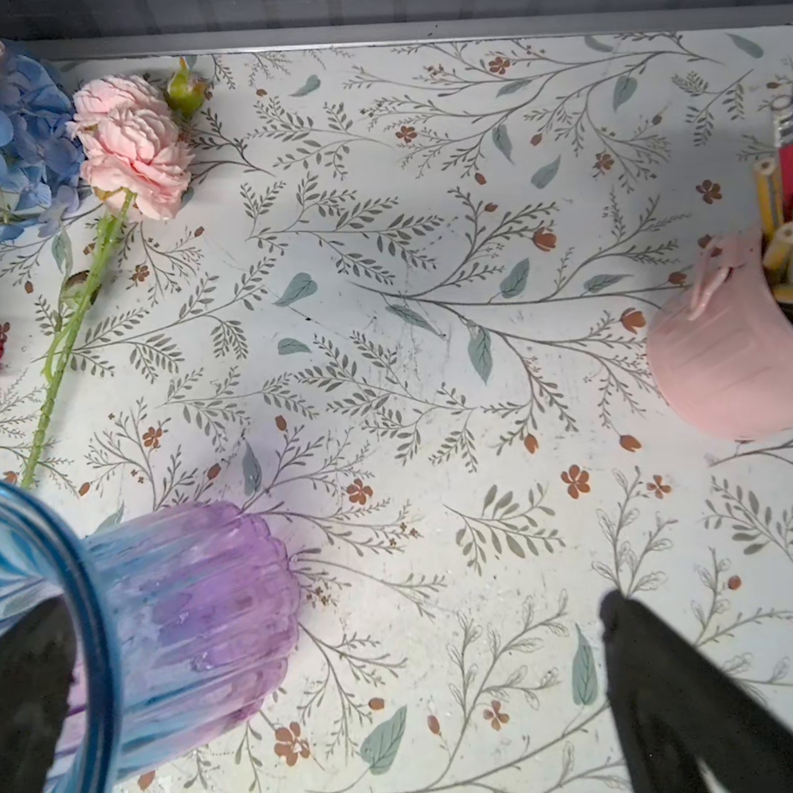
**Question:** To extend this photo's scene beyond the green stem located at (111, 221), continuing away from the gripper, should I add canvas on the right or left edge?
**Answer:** left

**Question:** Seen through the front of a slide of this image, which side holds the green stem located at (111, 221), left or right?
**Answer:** left

